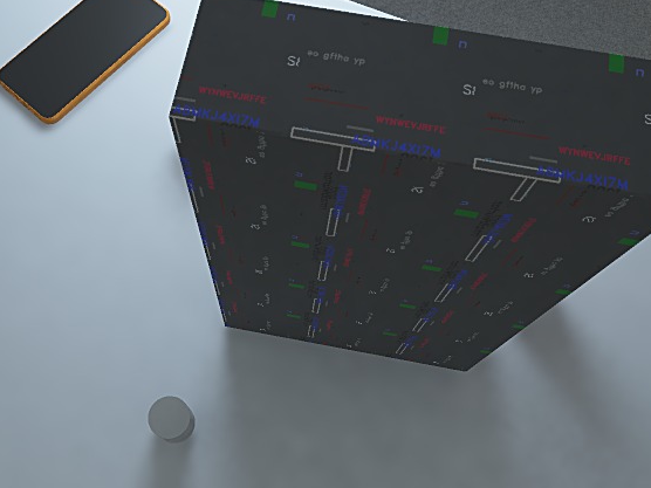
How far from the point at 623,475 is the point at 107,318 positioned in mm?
390

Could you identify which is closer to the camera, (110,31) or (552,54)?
(552,54)

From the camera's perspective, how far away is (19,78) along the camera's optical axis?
1.887ft

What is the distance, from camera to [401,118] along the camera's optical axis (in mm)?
251

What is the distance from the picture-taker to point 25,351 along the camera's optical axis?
49.9cm

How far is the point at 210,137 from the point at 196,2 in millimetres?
415

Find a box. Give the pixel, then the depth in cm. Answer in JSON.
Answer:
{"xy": [415, 173], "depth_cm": 25.7}

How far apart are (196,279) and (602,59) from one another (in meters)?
0.34

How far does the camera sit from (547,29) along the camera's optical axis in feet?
5.89

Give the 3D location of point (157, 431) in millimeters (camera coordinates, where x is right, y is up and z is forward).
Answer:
(-113, -126, 455)

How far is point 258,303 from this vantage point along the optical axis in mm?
445

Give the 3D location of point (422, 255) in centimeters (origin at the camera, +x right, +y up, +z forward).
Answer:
(4.4, -0.6, 32.6)

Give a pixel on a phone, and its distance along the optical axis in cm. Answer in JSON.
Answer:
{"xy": [83, 48], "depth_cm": 59.0}

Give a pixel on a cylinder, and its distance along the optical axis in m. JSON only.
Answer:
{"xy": [171, 419], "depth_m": 0.459}

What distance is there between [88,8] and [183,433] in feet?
1.25

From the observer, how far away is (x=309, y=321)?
1.518 feet

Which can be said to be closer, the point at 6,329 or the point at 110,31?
the point at 6,329

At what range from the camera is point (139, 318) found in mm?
515

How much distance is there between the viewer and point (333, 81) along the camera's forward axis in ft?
0.84
